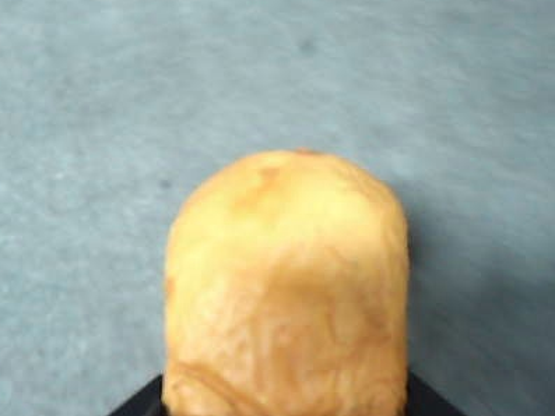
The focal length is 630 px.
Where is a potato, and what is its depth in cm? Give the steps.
Location: (288, 247)
Endpoints: (166, 367), (405, 364)
Apparent size = sqrt((405 - 166)**2 + (367 - 364)**2) = 239 px
Actual size ~ 4.1 cm
Depth = focal length * actual size / apparent size = 630 * 4.1 / 239 = 10.8 cm
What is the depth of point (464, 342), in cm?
16.3
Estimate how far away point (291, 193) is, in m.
0.11
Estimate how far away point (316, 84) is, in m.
0.16
